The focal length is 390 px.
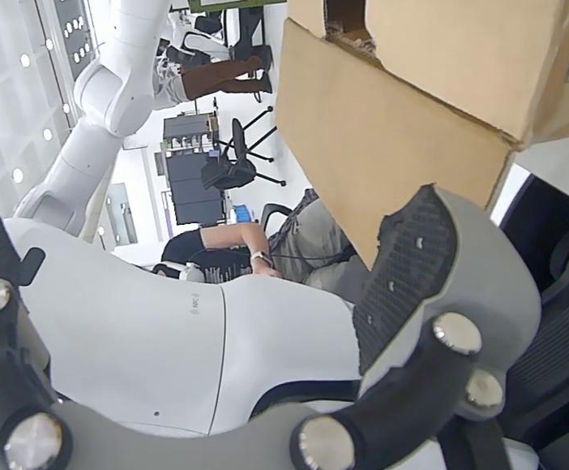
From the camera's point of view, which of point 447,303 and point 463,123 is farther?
point 463,123

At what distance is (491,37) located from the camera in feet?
0.501

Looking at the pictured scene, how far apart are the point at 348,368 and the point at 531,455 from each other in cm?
39.0

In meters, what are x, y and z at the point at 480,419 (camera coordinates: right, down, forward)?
(0.036, 0.034, 0.084)

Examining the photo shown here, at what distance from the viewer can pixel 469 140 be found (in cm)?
18.0

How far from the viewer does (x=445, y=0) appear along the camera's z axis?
16.5cm

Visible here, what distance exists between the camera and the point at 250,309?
21.53 inches

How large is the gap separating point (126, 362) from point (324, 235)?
2.708ft

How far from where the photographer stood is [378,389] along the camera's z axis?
0.244ft

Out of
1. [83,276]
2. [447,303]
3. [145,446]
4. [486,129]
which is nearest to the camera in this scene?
[145,446]

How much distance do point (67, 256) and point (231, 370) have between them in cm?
26.6

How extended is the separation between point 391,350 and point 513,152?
0.380 ft

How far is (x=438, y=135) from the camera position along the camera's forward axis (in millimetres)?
198

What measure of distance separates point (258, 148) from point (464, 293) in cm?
391.7

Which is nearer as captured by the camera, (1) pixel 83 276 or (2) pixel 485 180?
(2) pixel 485 180

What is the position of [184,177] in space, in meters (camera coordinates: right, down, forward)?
(-1.158, -0.662, 4.364)

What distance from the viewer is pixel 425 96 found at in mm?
200

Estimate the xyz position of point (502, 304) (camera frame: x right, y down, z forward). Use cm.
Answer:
(4.3, 1.3, 8.7)

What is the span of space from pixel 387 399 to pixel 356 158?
0.225m

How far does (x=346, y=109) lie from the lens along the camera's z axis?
10.85 inches

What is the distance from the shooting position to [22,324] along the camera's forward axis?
0.075 m

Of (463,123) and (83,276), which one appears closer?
(463,123)

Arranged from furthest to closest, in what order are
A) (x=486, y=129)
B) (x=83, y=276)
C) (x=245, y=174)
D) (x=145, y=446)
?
(x=245, y=174) > (x=83, y=276) > (x=486, y=129) > (x=145, y=446)
